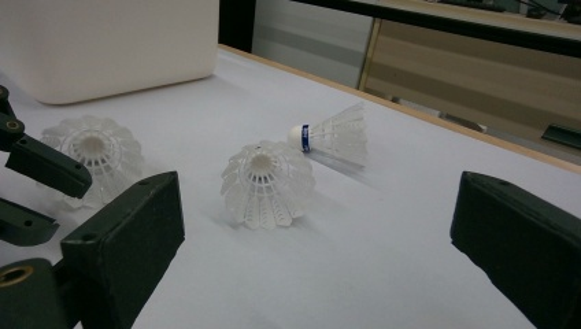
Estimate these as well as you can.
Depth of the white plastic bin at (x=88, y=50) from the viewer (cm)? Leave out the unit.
31.2
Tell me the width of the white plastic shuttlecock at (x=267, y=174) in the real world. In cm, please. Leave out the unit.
6.4
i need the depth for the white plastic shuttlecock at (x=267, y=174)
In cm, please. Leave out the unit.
21.6
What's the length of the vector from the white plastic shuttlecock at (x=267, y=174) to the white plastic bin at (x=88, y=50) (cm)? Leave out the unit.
25.4
